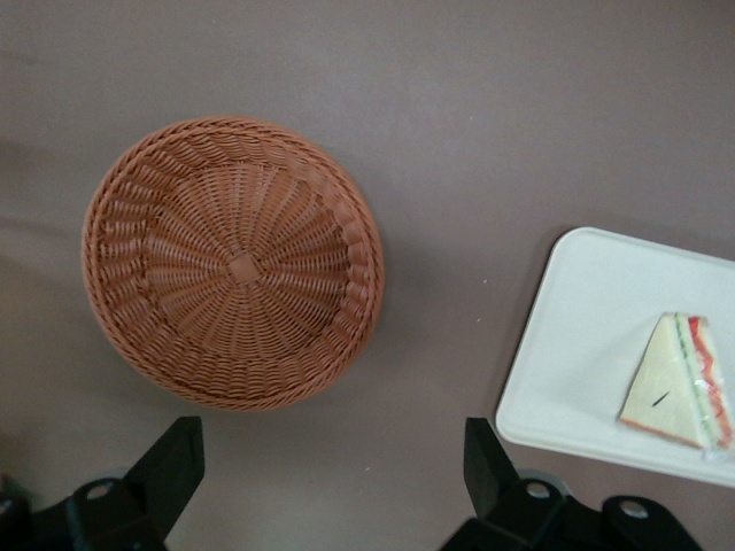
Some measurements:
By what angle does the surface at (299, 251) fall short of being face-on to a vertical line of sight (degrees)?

3

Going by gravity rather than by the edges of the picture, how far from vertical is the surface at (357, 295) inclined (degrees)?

28

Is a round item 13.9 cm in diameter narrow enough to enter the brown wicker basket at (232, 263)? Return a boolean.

True

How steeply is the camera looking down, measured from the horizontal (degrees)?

76

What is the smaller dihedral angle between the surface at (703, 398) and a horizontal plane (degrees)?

44

